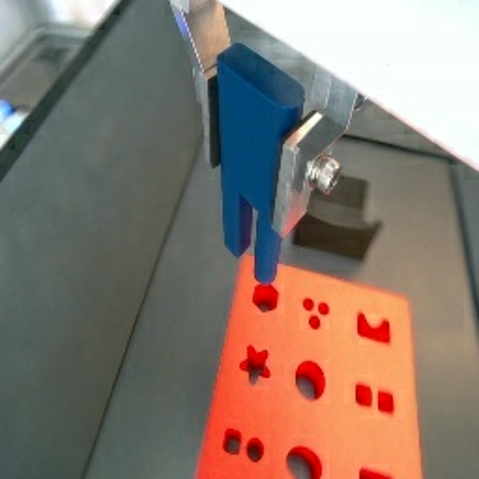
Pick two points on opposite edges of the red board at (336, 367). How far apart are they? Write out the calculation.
Actual span ≈ 23.3 cm
Edges: (219, 367), (412, 367)
Span in the image = 412 - 219 = 193 px
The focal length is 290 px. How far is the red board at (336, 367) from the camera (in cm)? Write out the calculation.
Depth = focal length · actual span / span in the image = 290 · 23.3 / 193 = 35.0 cm
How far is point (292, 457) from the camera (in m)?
0.338
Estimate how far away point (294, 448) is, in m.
0.320
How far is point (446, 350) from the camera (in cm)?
41.1
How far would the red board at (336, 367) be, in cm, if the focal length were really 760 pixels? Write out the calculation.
Depth = focal length · actual span / span in the image = 760 · 23.3 / 193 = 91.8 cm
